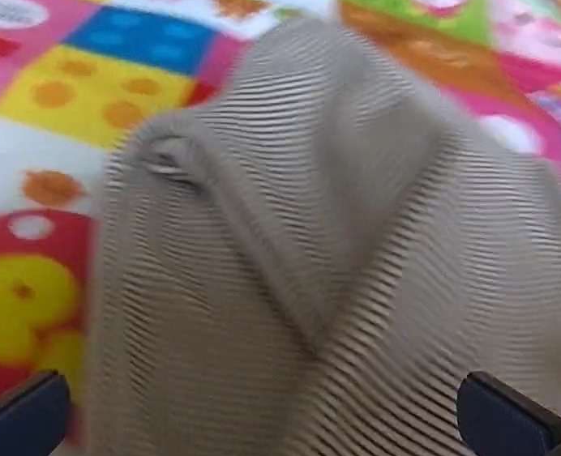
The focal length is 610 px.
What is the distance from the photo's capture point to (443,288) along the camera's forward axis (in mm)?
199

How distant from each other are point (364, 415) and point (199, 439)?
53 mm

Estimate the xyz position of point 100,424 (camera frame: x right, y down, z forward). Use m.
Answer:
(-0.056, 0.061, 0.177)

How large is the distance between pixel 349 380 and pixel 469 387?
0.150ft

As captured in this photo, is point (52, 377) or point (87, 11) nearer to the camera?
point (52, 377)

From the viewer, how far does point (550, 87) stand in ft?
1.987

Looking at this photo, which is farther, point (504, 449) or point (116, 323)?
point (116, 323)

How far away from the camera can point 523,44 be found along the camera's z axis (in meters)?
0.653

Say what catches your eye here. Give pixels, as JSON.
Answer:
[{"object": "striped grey-beige garment", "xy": [341, 214]}]

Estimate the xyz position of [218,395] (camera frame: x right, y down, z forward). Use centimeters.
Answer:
(-2.0, 5.4, 19.1)

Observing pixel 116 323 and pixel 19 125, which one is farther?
pixel 19 125

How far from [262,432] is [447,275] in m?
0.082

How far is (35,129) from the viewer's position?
29.4 centimetres

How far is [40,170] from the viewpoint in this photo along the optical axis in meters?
0.273

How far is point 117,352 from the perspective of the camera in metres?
0.196

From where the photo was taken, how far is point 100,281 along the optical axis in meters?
0.218

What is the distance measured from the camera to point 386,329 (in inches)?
7.05
